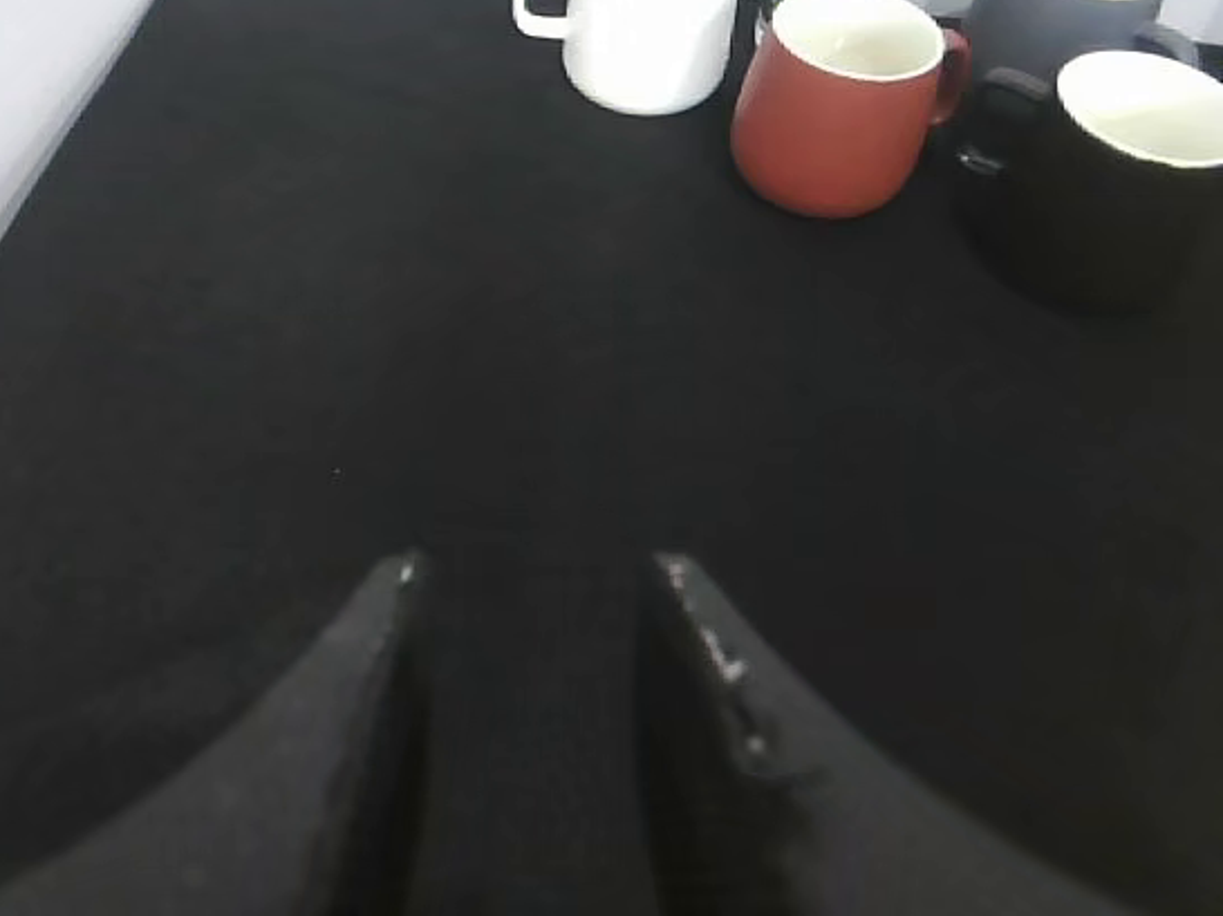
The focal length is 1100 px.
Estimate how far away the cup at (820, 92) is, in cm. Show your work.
Physical size ≈ 8.6 cm
Edge pixels: (753, 60), (922, 141)
Apparent size = sqrt((922 - 753)^2 + (141 - 60)^2) = 187 px
Depth = focal length * physical size / apparent size = 1100 * 8.6 / 187 = 50.6 cm
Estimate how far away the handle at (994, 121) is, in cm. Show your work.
Physical size ≈ 5.0 cm
Edge pixels: (965, 167), (1025, 75)
Apparent size = sqrt((1025 - 965)^2 + (167 - 75)^2) = 110 px
Depth = focal length * physical size / apparent size = 1100 * 5.0 / 110 = 50.0 cm
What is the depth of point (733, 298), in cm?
48.0
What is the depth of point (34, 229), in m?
0.490
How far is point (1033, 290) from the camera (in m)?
0.487
